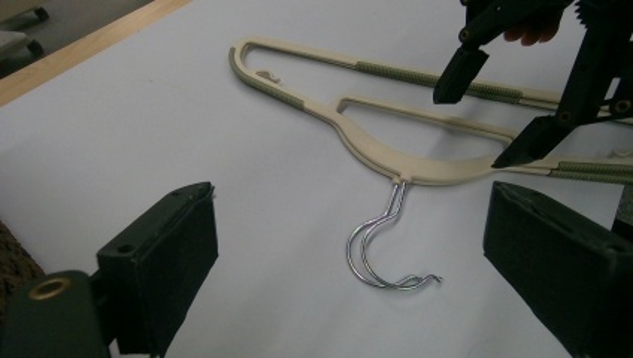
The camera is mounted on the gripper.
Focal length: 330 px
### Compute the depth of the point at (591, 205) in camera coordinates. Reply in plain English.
The distance between the lens and the point at (591, 205) is 221 millimetres.

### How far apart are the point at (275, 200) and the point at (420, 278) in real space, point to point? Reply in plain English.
Between the point at (275, 200) and the point at (420, 278), the distance is 112 millimetres.

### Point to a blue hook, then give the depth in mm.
I don't see the blue hook anywhere in the frame.

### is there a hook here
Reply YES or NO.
YES

